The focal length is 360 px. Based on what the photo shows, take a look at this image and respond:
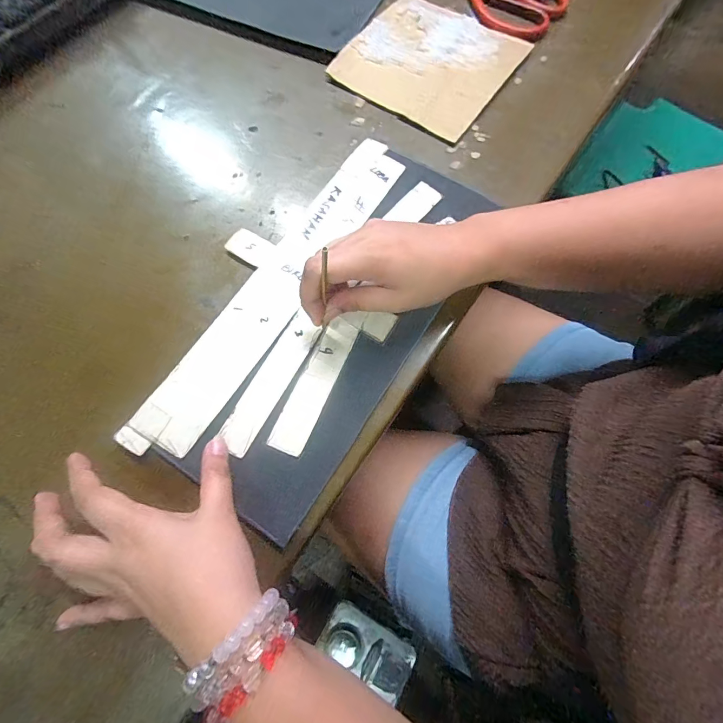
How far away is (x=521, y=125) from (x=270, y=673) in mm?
472

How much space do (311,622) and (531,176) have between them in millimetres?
729

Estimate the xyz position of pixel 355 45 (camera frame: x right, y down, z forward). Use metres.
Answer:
(-0.007, -0.334, 0.384)

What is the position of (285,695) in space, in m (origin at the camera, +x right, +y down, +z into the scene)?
(-0.037, 0.161, 0.175)

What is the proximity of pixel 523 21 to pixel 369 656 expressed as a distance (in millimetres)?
918

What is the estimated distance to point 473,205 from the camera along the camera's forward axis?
1.064ft

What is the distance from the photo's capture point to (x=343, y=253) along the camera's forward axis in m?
0.220

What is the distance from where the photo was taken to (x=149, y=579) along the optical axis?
0.647ft

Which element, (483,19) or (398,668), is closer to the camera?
(483,19)

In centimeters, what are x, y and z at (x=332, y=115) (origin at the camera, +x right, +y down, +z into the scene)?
(-3.0, -24.6, 36.4)

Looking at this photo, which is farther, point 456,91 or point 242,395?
point 456,91

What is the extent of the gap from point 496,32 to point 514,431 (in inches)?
16.70

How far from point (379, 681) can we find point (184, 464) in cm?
60.0

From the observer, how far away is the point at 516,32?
0.392 m

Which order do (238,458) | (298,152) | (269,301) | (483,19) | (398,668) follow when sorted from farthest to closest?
1. (398,668)
2. (483,19)
3. (298,152)
4. (269,301)
5. (238,458)

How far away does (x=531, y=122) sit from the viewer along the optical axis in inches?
14.29

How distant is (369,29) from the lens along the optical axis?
39.0 cm

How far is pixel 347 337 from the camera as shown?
287mm

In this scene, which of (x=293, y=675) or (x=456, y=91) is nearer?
(x=293, y=675)

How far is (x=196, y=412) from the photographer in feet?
0.895

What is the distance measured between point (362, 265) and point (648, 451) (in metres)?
0.213

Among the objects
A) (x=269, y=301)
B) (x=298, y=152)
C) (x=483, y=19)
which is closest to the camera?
(x=269, y=301)

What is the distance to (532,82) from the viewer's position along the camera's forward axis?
37.8 cm
